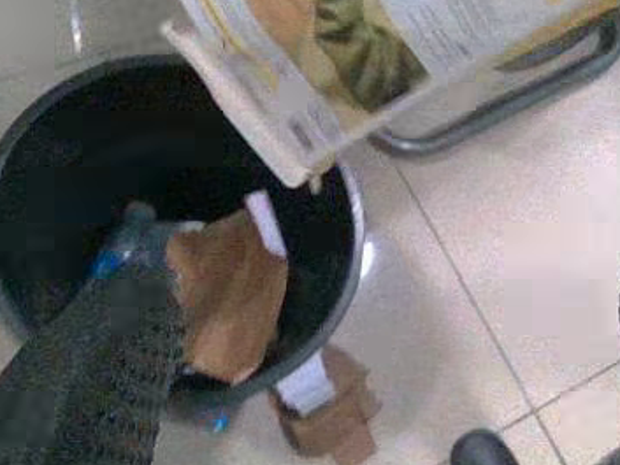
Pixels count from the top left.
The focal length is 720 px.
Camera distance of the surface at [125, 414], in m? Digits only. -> 0.077
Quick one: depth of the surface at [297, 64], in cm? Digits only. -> 36.9
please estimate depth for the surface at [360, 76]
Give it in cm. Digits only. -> 34.7
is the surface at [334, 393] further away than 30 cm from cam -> yes
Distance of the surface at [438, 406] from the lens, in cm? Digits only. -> 72.1
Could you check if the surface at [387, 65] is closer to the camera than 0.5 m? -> yes
